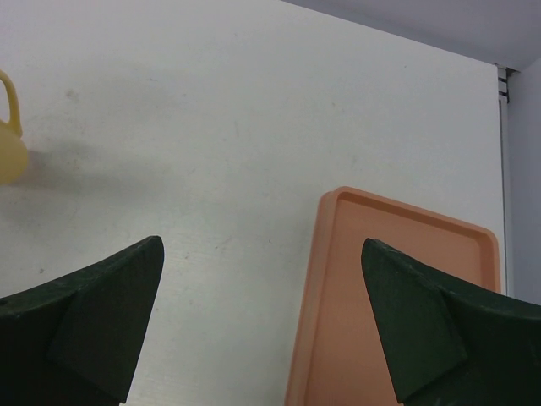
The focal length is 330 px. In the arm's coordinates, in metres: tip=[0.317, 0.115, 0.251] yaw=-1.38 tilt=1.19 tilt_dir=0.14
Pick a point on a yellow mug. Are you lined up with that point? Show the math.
Yellow mug: pixel (13, 154)
Where the gripper would land, going straight down: (234, 285)
Error right in the picture: about -0.224 m
Error up in the picture: about 0.116 m
Picture right, in the arm's axes = (cos(yaw), sin(yaw)) = (cos(-1.38), sin(-1.38)) = (0.190, -0.982)
Picture up, in the arm's axes = (-sin(yaw), cos(yaw)) = (0.982, 0.190)
Move = error right * picture right + error up * picture up = -0.224 * (0.190, -0.982) + 0.116 * (0.982, 0.190) = (0.071, 0.242) m
Goal = tip + move = (0.317, 0.115) + (0.071, 0.242) = (0.388, 0.357) m
Length of the move = sqrt(0.071^2 + 0.242^2) = 0.252 m
Lined up (within 0.02 m)? 0.252 >= 0.02, so no
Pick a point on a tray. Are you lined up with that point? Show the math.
Tray: pixel (339, 367)
Where the gripper would land, going straight down: (234, 285)
Error right in the picture: about 0.117 m
Error up in the picture: about -0.088 m
Picture right, in the arm's axes = (cos(yaw), sin(yaw)) = (cos(-1.38), sin(-1.38)) = (0.190, -0.982)
Picture up, in the arm's axes = (-sin(yaw), cos(yaw)) = (0.982, 0.190)
Move = error right * picture right + error up * picture up = 0.117 * (0.190, -0.982) + (-0.088) * (0.982, 0.190) = (-0.064, -0.132) m
Goal = tip + move = (0.317, 0.115) + (-0.064, -0.132) = (0.253, -0.017) m
Length of the move = sqrt((-0.064)^2 + (-0.132)^2) = 0.147 m
Lined up (within 0.02 m)? 0.147 >= 0.02, so no
